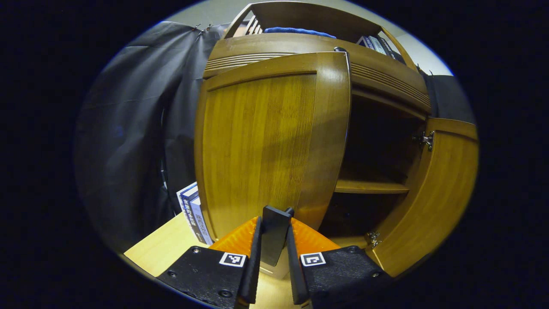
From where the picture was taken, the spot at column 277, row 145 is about 15.4 cm away.
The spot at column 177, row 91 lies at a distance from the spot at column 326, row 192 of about 71.3 cm.
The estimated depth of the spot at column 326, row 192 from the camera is 12.8 cm.
